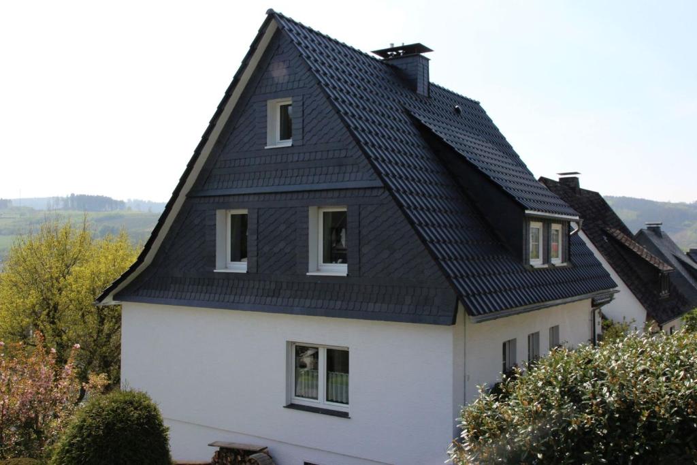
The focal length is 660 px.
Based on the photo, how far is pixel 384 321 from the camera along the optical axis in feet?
36.3

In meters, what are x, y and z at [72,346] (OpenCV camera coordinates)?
(-11.13, 4.58, 26.61)

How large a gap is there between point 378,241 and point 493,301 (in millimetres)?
2214

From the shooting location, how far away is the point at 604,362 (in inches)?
317

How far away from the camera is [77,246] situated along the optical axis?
29094mm

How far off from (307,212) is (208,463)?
5231 millimetres

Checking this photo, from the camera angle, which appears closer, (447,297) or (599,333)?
(447,297)

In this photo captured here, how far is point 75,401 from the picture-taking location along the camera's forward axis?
1540 centimetres

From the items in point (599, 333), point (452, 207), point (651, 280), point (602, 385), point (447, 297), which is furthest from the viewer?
point (651, 280)

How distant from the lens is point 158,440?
10.7 meters

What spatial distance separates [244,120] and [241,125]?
0.12m

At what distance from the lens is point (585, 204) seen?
27.8 metres

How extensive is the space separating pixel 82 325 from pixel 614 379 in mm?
23816

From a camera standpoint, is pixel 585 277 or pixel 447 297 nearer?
pixel 447 297

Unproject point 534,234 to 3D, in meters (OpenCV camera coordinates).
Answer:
(4.01, 0.04, 14.20)

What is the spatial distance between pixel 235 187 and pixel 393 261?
13.3 feet

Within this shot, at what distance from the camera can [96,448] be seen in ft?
33.0

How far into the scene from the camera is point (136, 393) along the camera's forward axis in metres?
11.1

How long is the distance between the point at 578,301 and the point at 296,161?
25.3ft

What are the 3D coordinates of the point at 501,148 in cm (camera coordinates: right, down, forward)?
(431, -237, 1853)

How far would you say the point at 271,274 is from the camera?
12828 millimetres

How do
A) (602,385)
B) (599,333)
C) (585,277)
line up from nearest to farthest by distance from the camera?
(602,385), (585,277), (599,333)
